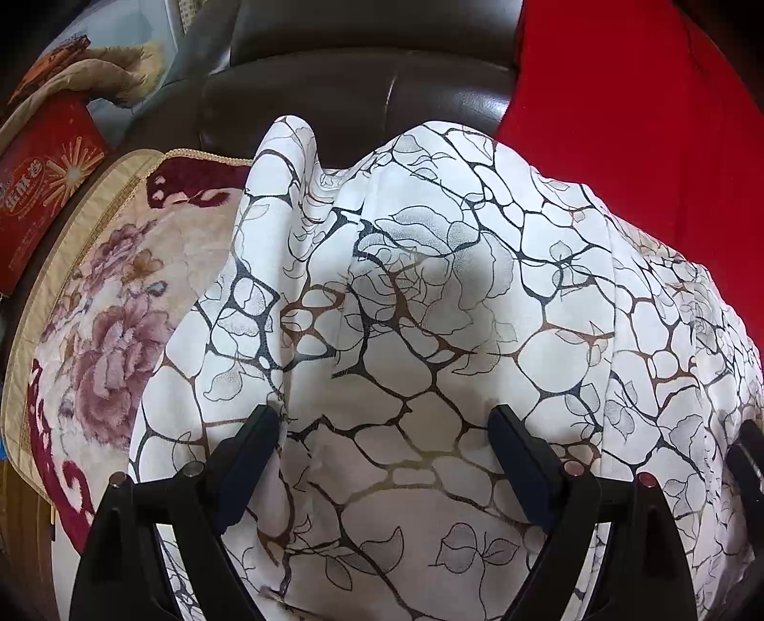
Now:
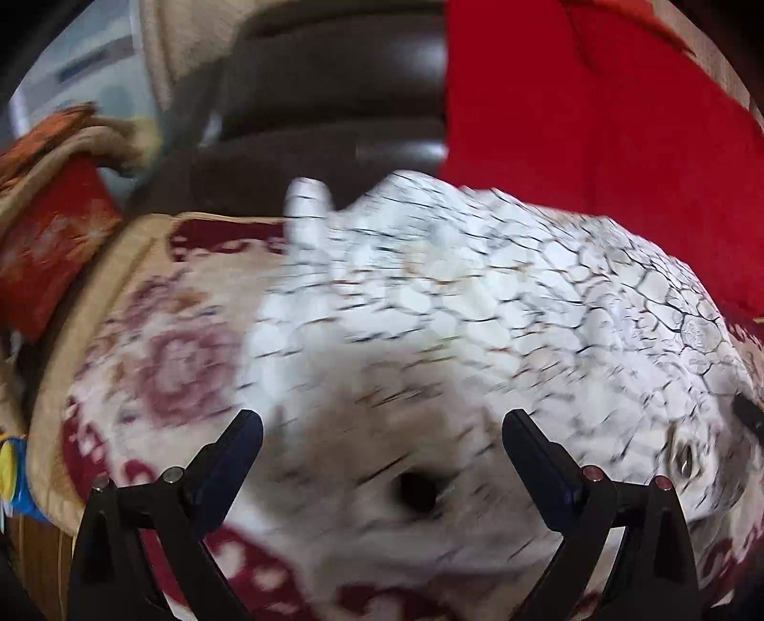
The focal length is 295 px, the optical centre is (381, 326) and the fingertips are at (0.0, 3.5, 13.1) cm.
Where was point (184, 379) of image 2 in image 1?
[117, 383]
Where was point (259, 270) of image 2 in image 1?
[223, 237]
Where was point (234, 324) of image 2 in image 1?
[174, 314]
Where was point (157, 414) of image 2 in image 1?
[88, 420]
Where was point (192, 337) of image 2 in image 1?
[133, 323]
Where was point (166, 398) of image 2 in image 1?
[99, 401]
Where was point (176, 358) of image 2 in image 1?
[116, 347]
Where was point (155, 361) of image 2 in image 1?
[98, 345]
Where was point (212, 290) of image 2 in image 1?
[168, 258]
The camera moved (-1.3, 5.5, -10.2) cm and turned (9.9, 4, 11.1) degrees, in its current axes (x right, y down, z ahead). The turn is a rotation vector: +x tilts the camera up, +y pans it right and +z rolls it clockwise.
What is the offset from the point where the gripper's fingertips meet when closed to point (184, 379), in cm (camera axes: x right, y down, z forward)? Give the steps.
In image 1: (117, 383)
Lens distortion: too large to triangulate
Depth: about 22.6 cm
Right of the camera: about -18.3 cm
Down from the camera: about 4.9 cm
Offset = (right, down, depth) - fingertips = (-18.3, 4.9, 22.6) - (0.0, 3.5, 13.1) = (-18.3, 1.4, 9.5) cm
Is that point where the fingertips would close? no
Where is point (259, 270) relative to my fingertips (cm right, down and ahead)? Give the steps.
In image 1: (223, 237)
Lens distortion: too large to triangulate
Depth: about 31.4 cm
Right of the camera: about -14.0 cm
Down from the camera: about -6.5 cm
Offset = (right, down, depth) - fingertips = (-14.0, -6.5, 31.4) - (0.0, 3.5, 13.1) = (-14.0, -10.0, 18.3) cm
Is that point where the fingertips would close? no
